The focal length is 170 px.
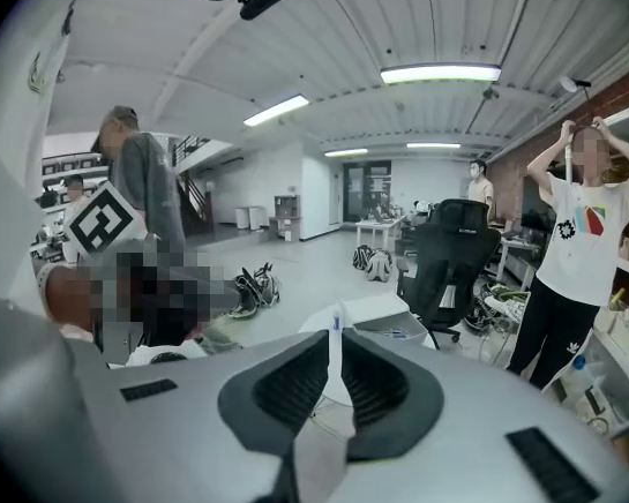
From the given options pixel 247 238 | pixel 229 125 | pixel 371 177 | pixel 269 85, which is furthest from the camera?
pixel 371 177

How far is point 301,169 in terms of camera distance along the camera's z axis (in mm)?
4114

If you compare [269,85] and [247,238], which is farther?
[247,238]

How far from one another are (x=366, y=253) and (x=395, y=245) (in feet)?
4.21

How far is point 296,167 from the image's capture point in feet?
13.68

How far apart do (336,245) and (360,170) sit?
2653 millimetres

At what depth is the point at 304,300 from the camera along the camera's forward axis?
79.57 inches

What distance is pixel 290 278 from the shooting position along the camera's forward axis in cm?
258.1

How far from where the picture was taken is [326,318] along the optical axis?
70.2cm

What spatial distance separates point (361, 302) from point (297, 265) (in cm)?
242.6

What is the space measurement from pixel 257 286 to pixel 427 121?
4.27 metres

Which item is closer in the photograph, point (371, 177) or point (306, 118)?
point (306, 118)

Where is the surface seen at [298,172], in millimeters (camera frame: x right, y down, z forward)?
(-438, -1993, 4183)

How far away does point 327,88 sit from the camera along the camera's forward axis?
198.6 centimetres

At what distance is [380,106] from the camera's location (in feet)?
7.73

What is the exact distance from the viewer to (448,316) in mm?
890

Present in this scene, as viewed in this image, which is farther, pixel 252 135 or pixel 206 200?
pixel 206 200

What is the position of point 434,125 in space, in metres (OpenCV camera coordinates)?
(2.489, -2.704, 2.660)

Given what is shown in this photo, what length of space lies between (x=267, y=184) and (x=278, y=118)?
6.607 feet

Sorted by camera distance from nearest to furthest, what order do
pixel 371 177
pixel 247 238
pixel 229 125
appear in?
pixel 229 125 < pixel 247 238 < pixel 371 177

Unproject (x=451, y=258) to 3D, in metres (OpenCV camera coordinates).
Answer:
(0.802, 0.052, 0.842)

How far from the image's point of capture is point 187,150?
4781mm

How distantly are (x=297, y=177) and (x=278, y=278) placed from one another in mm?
2814
